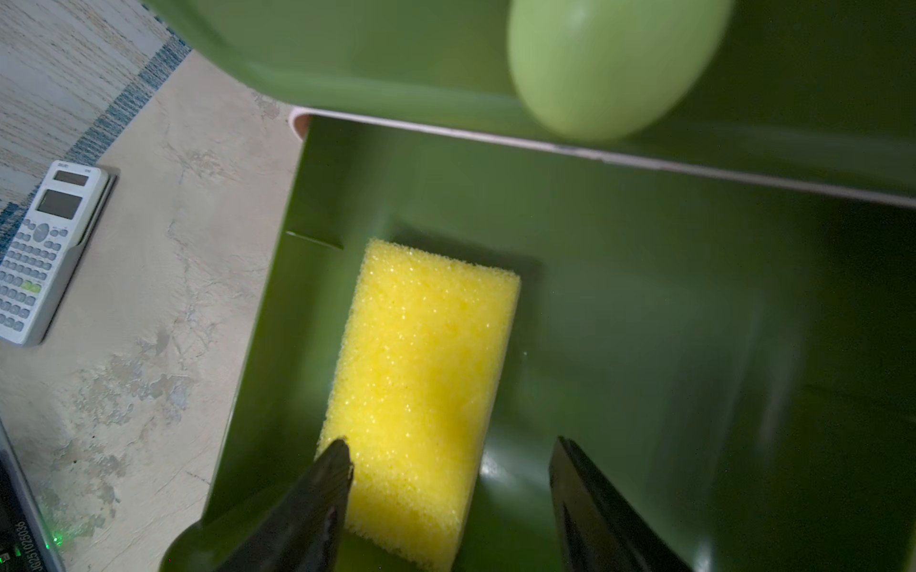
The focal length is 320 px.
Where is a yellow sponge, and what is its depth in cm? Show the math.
Position in the image: (434, 306)
Opposite edges: (332, 388), (487, 424)
Span in the image = √((487 - 332)² + (424 - 388)²) = 159 px
Real span ≈ 6.8 cm
Depth = focal length · real span / span in the image = 320 · 6.8 / 159 = 13.7 cm
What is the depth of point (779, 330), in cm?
11.4
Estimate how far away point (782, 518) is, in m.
0.10
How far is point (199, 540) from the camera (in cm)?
11.5
